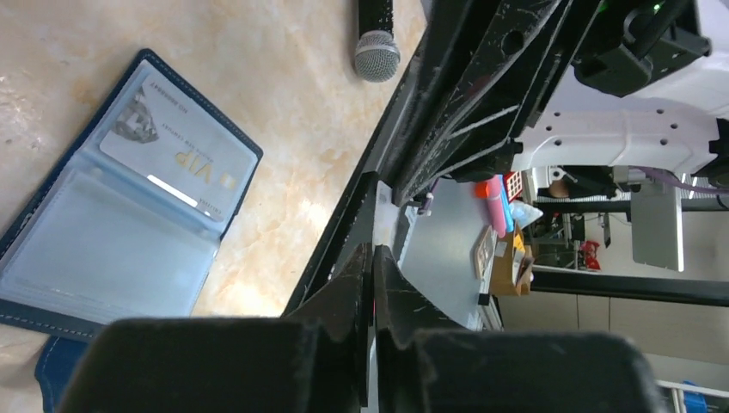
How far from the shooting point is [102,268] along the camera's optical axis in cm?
19.1

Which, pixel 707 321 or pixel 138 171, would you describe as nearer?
pixel 138 171

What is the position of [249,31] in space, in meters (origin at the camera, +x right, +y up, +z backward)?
(-0.095, 0.137, -0.290)

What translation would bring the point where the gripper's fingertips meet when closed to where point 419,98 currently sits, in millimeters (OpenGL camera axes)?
(21, 66, -11)

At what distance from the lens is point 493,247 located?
95.6 centimetres

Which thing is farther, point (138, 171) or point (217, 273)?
point (217, 273)

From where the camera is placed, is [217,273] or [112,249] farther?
[217,273]

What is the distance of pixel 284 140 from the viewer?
0.322 meters

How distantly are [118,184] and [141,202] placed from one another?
0.60 inches

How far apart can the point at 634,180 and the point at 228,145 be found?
0.995 m

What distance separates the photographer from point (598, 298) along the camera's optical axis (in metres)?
3.932

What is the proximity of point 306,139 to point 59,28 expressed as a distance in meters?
0.192

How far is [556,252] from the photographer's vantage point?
18.350ft

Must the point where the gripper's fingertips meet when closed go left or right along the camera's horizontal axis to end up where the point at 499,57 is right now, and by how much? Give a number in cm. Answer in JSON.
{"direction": "right", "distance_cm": 5.1}

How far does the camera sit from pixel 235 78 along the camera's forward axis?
10.93 inches

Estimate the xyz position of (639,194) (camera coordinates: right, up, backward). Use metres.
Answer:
(0.681, 0.030, -0.932)

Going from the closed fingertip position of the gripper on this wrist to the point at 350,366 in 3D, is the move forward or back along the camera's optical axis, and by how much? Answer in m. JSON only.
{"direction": "back", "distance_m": 0.102}

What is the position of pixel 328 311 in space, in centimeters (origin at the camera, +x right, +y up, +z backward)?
(-0.9, -2.3, -8.1)

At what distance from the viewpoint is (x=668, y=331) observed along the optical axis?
3.530m

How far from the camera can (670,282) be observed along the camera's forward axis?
3.705 m

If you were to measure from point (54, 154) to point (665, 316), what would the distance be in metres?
4.677

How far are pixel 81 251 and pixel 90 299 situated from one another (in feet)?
0.083

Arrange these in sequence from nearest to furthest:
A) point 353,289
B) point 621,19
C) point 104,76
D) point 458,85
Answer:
point 353,289
point 458,85
point 104,76
point 621,19

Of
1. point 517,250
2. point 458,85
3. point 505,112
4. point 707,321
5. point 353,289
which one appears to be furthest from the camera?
point 707,321

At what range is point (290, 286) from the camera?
326 millimetres

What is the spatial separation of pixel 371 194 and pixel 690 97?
1.002 ft

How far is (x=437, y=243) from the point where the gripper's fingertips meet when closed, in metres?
0.495
